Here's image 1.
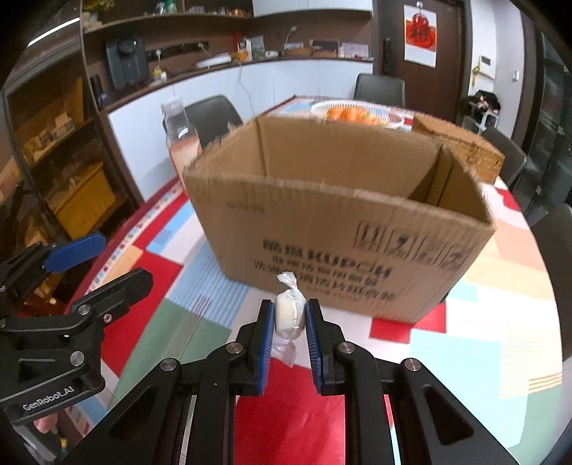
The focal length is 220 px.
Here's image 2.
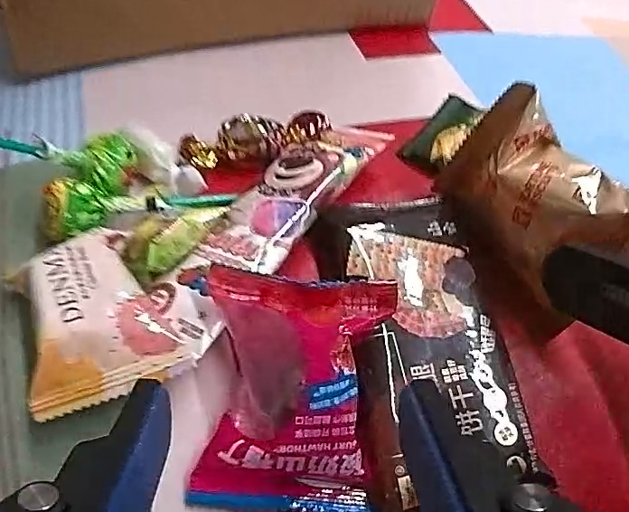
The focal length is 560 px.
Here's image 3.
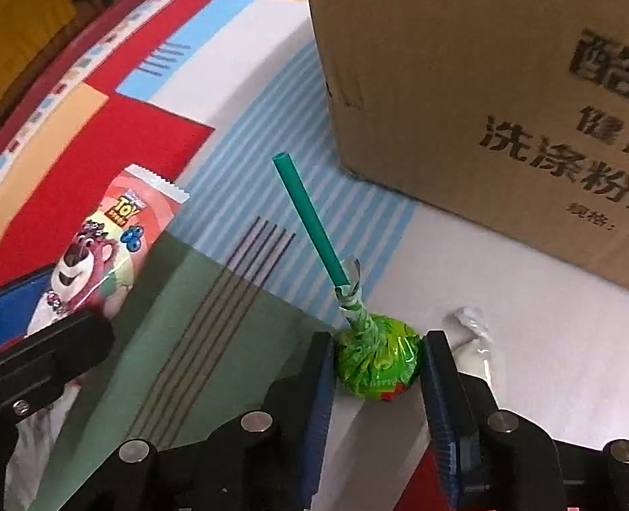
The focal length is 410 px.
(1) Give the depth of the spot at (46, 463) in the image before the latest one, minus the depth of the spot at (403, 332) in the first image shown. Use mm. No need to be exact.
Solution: -51 mm
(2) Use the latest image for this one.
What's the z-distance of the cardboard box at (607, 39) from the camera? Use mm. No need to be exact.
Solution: Approximately 54 mm
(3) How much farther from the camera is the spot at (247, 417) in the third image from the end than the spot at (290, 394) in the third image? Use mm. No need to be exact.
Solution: 64 mm
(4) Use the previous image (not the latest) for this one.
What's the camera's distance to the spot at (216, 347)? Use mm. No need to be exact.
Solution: Approximately 180 mm
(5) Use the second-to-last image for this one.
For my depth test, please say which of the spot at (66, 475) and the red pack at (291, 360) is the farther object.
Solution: The red pack at (291, 360)
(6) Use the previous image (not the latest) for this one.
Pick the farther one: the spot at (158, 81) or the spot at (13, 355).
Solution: The spot at (158, 81)
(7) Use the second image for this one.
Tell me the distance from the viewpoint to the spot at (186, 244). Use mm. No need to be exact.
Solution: Approximately 182 mm
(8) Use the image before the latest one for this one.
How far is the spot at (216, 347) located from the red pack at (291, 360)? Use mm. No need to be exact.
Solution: Approximately 39 mm
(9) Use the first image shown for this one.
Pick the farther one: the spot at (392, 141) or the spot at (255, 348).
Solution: The spot at (392, 141)
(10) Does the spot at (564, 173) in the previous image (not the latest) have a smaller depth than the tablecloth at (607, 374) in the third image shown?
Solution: No
